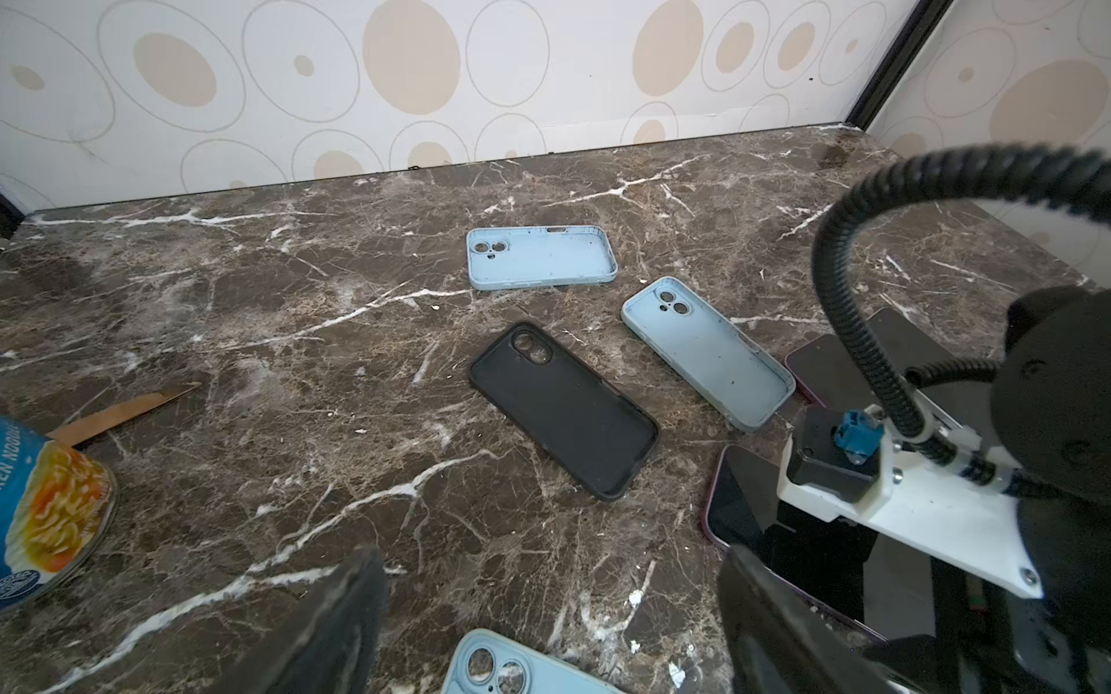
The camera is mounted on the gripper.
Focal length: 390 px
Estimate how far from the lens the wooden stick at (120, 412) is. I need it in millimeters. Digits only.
274
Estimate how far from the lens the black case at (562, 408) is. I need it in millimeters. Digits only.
304
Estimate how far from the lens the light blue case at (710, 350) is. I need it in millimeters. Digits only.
349
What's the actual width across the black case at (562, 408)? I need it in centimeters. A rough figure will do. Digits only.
8
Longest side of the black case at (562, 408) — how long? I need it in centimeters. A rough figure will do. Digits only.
15
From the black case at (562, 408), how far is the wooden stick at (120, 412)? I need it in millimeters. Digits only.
313
